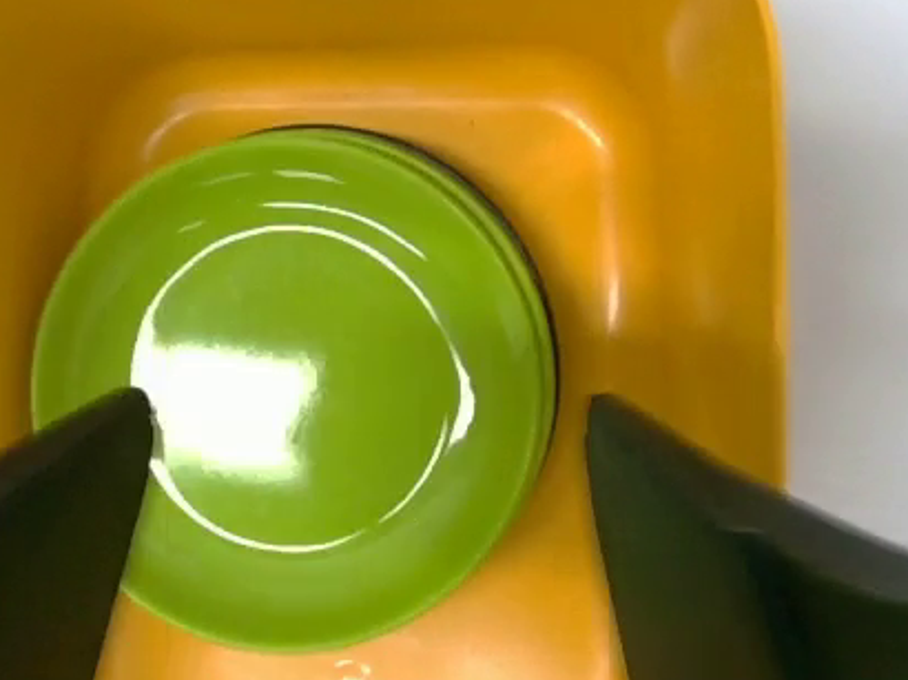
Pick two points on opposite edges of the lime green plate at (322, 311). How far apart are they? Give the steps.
Real span ~ 14.5 cm
Edges: (184, 160), (424, 609)
Span in pixels = sqrt((424 - 184)**2 + (609 - 160)**2) = 509 px
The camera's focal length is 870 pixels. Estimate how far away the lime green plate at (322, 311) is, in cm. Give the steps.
Distance = focal length * real span / span in pixels = 870 * 14.5 / 509 = 24.8 cm
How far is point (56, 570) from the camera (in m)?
0.106
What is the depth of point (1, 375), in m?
0.254
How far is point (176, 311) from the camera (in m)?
0.255
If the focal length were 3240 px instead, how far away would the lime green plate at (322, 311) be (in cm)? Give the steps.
Distance = focal length * real span / span in pixels = 3240 * 14.5 / 509 = 92.3 cm
